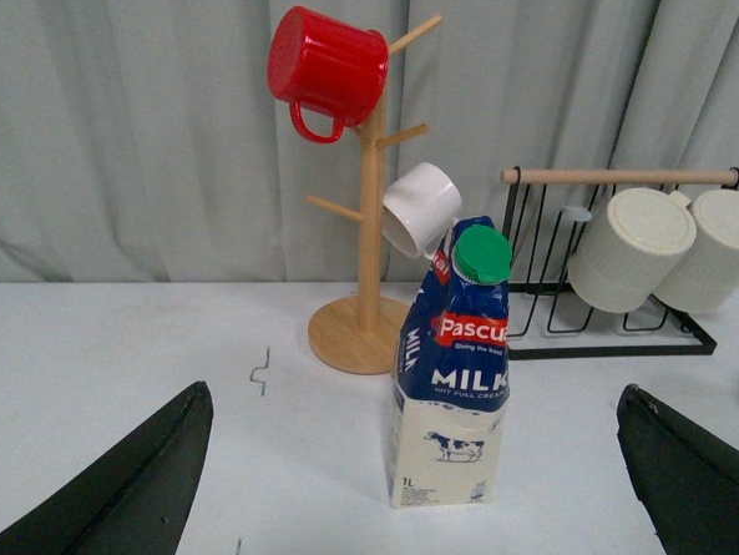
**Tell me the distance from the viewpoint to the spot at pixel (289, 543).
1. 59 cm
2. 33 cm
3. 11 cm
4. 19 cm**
2.

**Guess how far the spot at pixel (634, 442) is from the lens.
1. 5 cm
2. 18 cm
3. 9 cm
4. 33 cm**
3.

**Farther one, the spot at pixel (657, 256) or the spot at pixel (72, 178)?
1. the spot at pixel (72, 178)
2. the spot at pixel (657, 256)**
1.

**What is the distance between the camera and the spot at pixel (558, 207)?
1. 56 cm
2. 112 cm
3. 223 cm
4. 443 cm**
1.

